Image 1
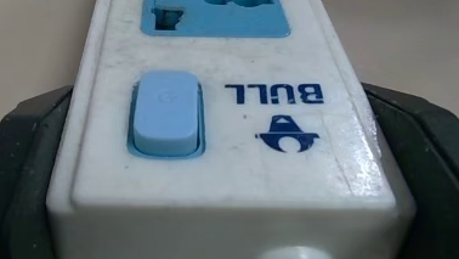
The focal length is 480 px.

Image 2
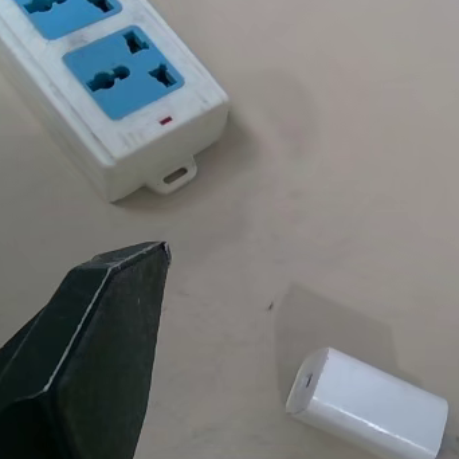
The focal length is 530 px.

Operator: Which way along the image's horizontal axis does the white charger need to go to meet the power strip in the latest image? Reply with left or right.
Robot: left
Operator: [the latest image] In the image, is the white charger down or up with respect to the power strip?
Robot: down
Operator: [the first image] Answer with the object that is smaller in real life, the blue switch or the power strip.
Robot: the blue switch
